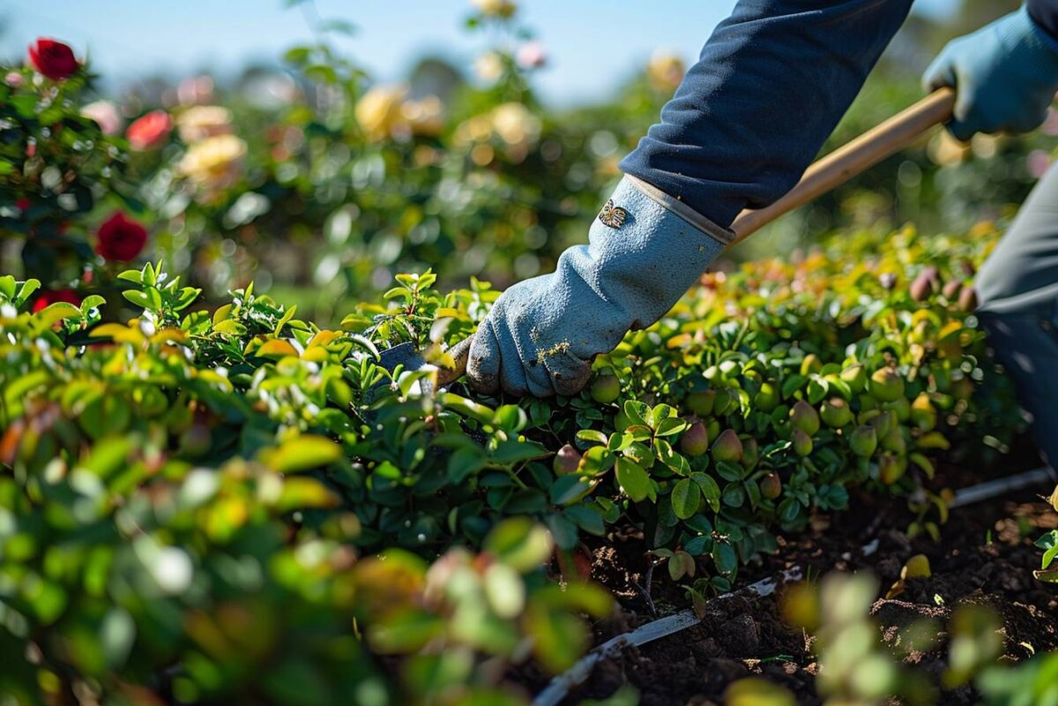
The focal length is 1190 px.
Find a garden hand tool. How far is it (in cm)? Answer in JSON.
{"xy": [739, 232], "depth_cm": 104.2}
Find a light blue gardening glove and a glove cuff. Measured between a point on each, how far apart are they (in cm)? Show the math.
Light blue gardening glove: pixel (593, 295), depth ≈ 97.1 cm
Glove cuff: pixel (682, 211), depth ≈ 96.4 cm
Offset in the image plane ≈ 9.9 cm
Depth offset = 97.1 - 96.4 = 0.7 cm
Total distance = √(offset in the image plane² + depth offset²) = √(9.9² + 0.7²) = 9.9 cm
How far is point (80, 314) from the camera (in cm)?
90.3
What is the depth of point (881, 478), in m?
1.10
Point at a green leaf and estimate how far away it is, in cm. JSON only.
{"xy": [301, 454], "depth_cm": 68.3}
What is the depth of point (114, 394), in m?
0.74
